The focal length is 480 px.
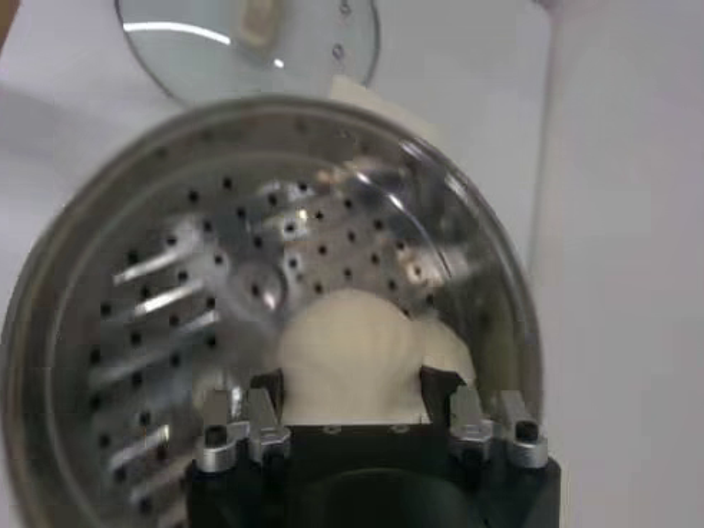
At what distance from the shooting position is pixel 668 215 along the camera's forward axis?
17.02 inches

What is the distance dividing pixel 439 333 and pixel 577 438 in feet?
0.749

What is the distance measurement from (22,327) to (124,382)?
0.082m

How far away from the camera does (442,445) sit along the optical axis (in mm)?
153

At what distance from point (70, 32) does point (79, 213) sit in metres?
0.323

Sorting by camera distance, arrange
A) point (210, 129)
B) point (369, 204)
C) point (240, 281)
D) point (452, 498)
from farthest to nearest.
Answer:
point (369, 204) → point (240, 281) → point (210, 129) → point (452, 498)

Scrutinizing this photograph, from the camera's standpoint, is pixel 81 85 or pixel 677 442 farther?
pixel 81 85

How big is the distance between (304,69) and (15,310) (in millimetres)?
398

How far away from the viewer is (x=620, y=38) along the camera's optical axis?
54.5 cm

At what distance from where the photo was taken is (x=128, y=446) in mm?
268

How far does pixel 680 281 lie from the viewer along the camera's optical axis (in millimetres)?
407

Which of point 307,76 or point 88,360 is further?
point 307,76

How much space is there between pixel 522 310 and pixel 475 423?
0.164 meters

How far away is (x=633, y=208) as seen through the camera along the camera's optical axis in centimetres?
46.7

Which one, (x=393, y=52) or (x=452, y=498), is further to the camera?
(x=393, y=52)

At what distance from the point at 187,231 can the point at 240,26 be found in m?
0.277

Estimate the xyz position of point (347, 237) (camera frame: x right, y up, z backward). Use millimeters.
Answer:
(-4, 19, -344)

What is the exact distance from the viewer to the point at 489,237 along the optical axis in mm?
318

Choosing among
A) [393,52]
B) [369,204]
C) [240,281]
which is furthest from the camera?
[393,52]

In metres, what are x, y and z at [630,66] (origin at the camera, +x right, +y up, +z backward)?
(0.298, 0.211, -0.520)

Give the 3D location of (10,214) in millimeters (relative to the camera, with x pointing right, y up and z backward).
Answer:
(-292, 42, -394)

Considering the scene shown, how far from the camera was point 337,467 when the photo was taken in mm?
143

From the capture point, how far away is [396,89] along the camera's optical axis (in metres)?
0.541
